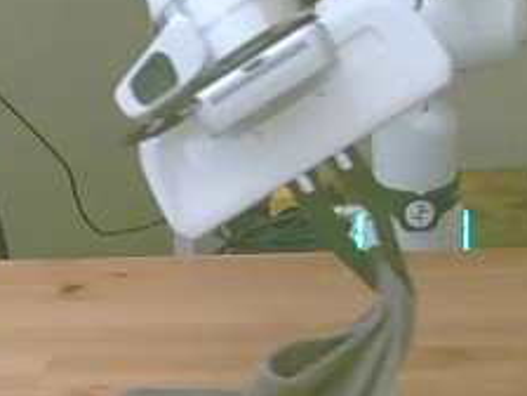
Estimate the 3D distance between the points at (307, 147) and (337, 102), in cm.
3.3
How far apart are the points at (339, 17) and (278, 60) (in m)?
0.04
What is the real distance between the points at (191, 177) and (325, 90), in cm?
9.9
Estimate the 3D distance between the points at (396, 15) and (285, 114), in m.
0.09
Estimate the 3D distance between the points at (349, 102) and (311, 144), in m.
0.03
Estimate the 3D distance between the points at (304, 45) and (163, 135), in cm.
10.3
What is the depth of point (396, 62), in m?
0.56
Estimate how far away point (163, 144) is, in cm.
58.4
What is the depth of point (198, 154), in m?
0.58
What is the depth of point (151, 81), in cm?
56.4
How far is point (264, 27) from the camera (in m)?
0.55
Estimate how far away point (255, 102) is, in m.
0.58
